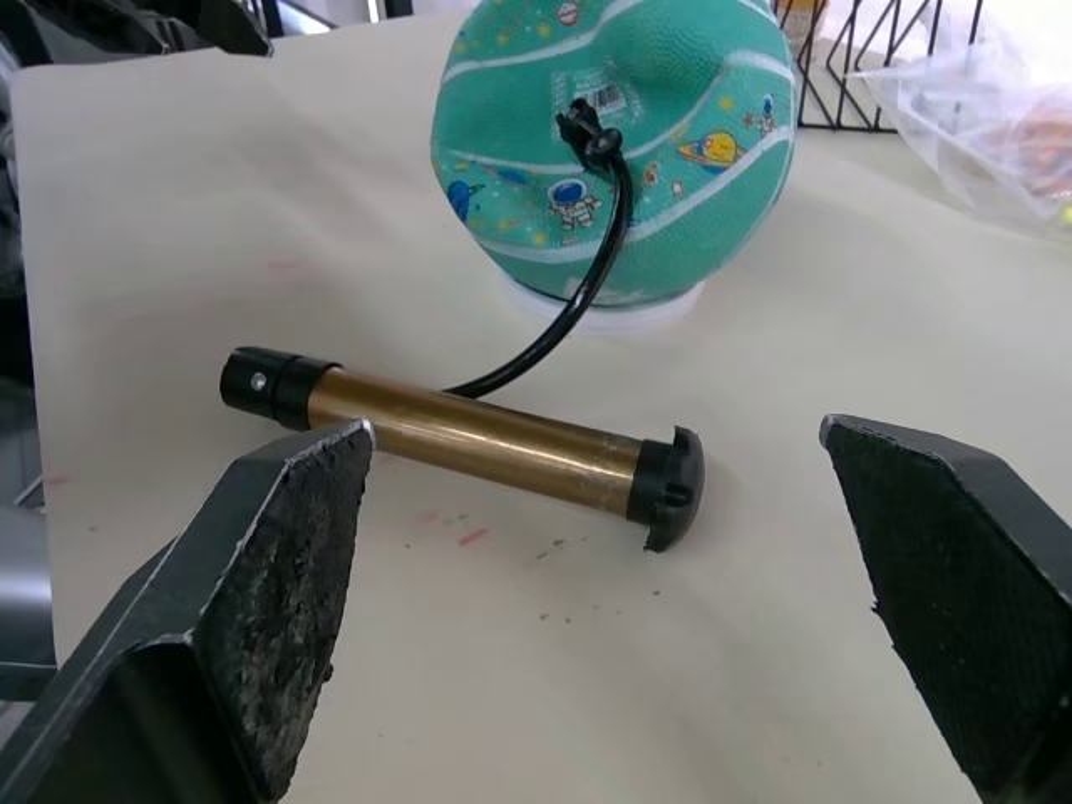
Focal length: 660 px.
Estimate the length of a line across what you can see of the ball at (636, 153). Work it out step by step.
Physical span ~ 16.0 cm
Endpoints: (432, 153), (791, 153)
Span in the image = 791 - 432 = 359 px
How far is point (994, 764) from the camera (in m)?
0.066
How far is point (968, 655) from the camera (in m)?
0.069
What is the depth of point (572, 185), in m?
0.292
